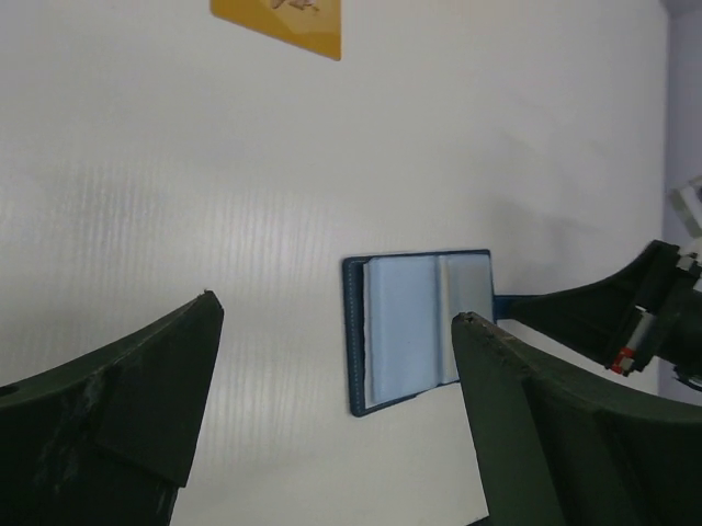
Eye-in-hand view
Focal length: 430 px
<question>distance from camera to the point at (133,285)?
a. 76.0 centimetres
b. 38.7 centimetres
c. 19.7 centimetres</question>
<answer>c</answer>
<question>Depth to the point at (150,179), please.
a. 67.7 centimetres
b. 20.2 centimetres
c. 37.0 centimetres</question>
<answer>b</answer>
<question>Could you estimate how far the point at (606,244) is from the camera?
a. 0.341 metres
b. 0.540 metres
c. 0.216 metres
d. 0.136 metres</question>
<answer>b</answer>
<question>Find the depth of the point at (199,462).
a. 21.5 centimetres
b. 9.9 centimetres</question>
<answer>a</answer>
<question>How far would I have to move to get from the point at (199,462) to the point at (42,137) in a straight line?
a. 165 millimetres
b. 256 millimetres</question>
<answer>a</answer>
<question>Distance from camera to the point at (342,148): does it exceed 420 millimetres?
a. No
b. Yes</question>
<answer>a</answer>
